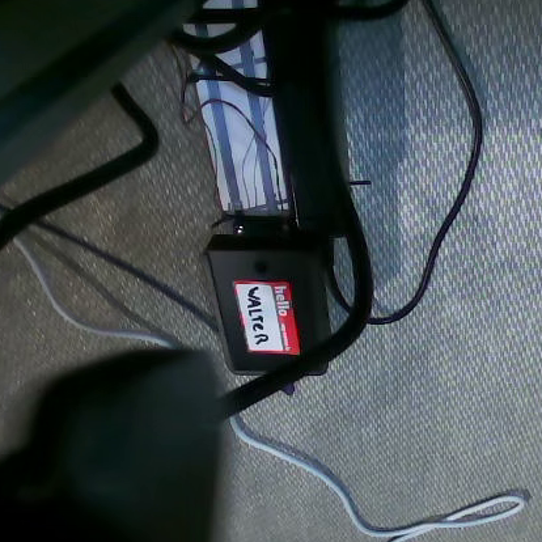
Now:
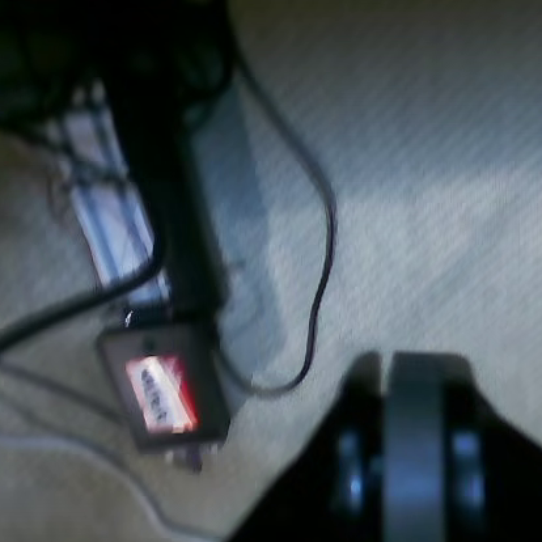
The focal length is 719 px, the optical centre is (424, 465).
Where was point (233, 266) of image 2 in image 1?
[358, 184]
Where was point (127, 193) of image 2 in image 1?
[260, 96]
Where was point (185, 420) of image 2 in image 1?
[286, 347]
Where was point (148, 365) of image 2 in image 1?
[257, 287]
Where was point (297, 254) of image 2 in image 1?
[431, 178]
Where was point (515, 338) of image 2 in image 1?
out of view
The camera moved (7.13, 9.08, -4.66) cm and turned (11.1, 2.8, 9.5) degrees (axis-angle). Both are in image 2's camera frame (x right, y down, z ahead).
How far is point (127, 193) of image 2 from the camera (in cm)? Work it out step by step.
In image 1: (260, 96)
Lens distortion: small
Corrected for the turn = (260, 96) rotated by (-11.1, -2.8, -9.5) degrees = (191, 286)
Disparity in y = 286 - 193 = 93 px
Pixels from centre = 286 - 465 = -179 px
Depth = (focal length * move down - pixels from centre * move ahead) / disparity = (719 * 9.08 - (-179) * (-4.66)) / 93 = (6528.52 - 834.14) / 93 = 5694.38 / 93 = 61.2 cm
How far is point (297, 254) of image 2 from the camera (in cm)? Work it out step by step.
In image 1: (431, 178)
Lens distortion: small
Corrected for the turn = (431, 178) rotated by (-11.1, -2.8, -9.5) degrees = (363, 334)
Disparity in y = 334 - 254 = 80 px
Pixels from centre = 334 - 465 = -131 px
Depth = (focal length * move down - pixels from centre * move ahead) / disparity = (719 * 9.08 - (-131) * (-4.66)) / 80 = (6528.52 - 610.46) / 80 = 5918.06 / 80 = 74.0 cm
